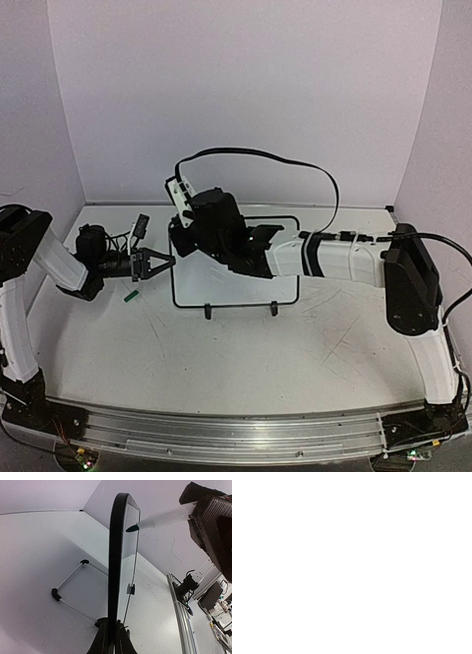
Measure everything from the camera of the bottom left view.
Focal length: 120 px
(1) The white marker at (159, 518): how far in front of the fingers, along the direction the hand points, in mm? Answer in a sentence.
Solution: The approach-axis offset between the TCP and the white marker at (159, 518) is 5 millimetres.
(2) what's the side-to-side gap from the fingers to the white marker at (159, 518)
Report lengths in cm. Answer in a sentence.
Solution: The side offset from the fingertips to the white marker at (159, 518) works out to 2.6 centimetres right.
